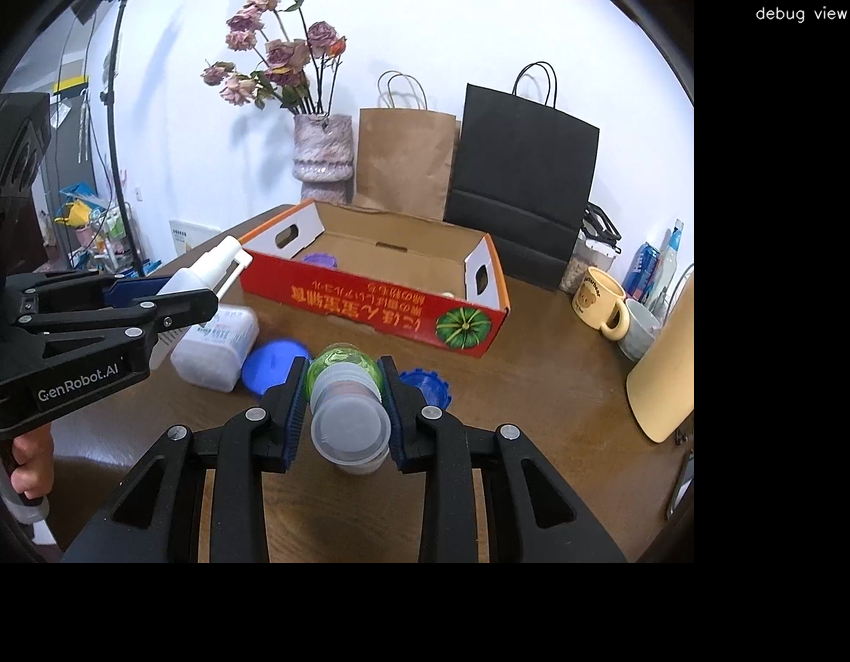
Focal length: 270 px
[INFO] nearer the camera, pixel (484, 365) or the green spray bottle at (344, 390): the green spray bottle at (344, 390)
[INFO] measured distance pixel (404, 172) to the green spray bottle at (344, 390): 48.5 cm
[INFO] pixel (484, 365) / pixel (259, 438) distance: 26.1 cm
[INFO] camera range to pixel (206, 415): 19.6 cm
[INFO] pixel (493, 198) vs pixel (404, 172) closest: pixel (493, 198)
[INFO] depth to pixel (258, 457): 6.3 cm
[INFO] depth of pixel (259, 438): 7.0 cm
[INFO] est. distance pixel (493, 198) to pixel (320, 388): 43.3 cm
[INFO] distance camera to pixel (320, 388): 8.8 cm
